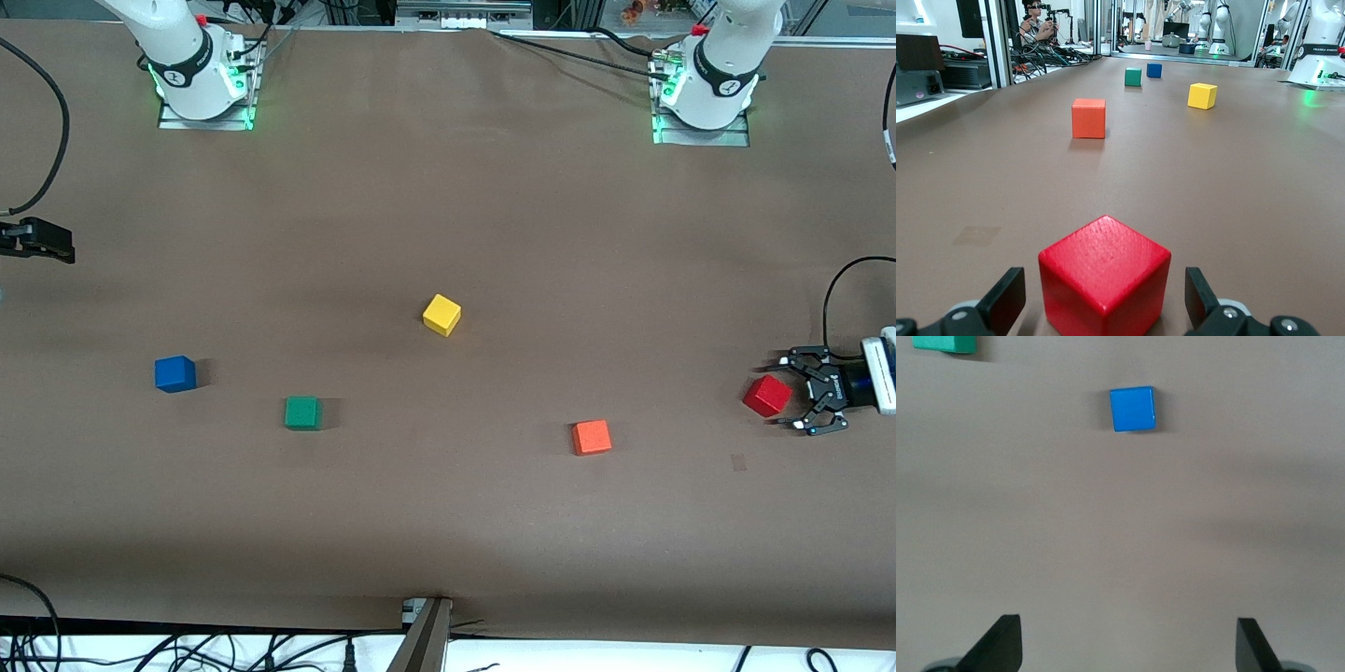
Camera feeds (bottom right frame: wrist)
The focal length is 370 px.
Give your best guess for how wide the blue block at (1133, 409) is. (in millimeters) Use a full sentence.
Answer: The true width of the blue block at (1133, 409) is 53 mm.
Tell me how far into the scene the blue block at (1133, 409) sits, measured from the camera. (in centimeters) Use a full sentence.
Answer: The estimated depth of the blue block at (1133, 409) from the camera is 43.4 cm.
